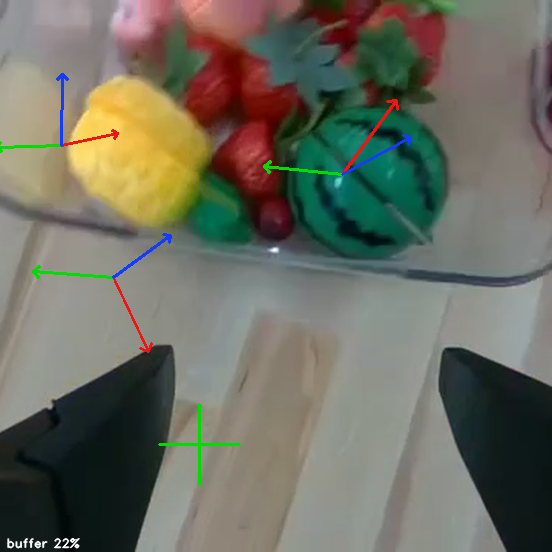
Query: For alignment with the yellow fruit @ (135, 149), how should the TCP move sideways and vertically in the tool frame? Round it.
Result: Left by 6 cm and up by 4 cm
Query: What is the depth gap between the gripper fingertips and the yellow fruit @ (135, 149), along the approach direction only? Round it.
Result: 9 cm
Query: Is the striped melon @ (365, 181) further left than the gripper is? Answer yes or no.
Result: No
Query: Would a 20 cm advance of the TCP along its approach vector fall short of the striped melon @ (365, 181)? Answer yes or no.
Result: No
